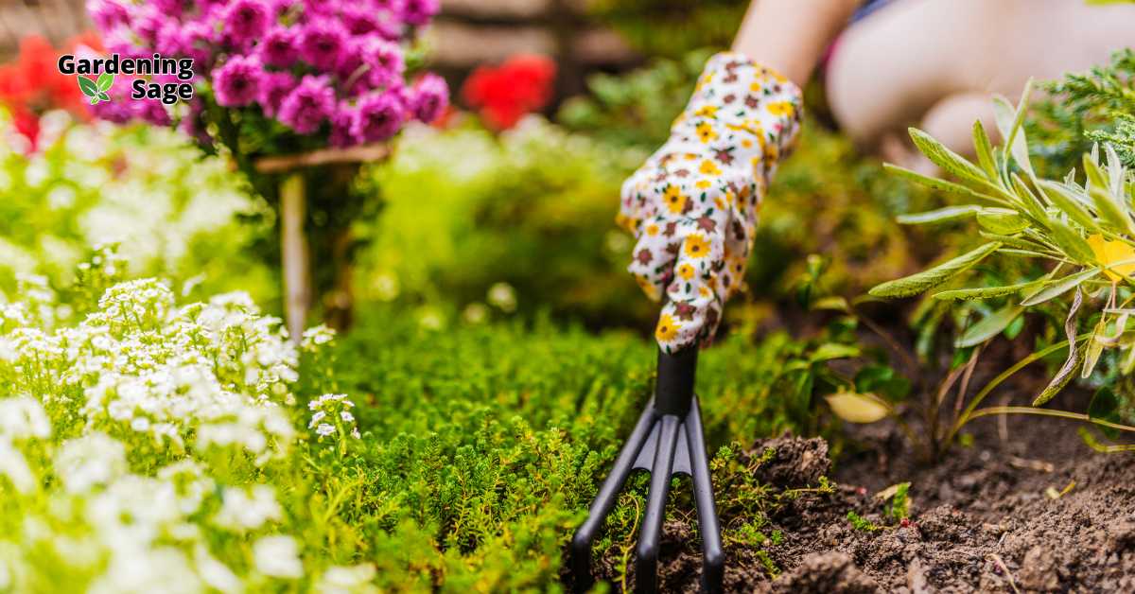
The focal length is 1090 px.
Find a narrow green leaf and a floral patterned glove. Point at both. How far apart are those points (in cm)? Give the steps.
Narrow green leaf: at (933, 273), depth: about 60.1 cm
Floral patterned glove: at (708, 193), depth: about 64.4 cm
Difference in the image plane: about 12.8 cm
Depth difference = 64.4 - 60.1 = 4.3 cm
Total distance = sqrt(difference in the image plane^2 + depth difference^2) = sqrt(12.8^2 + 4.3^2) = 13.5 cm
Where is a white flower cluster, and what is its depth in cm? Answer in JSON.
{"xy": [168, 368], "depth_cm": 57.1}
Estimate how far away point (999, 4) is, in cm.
88.3
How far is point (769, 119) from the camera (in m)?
0.70
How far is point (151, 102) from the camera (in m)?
0.74
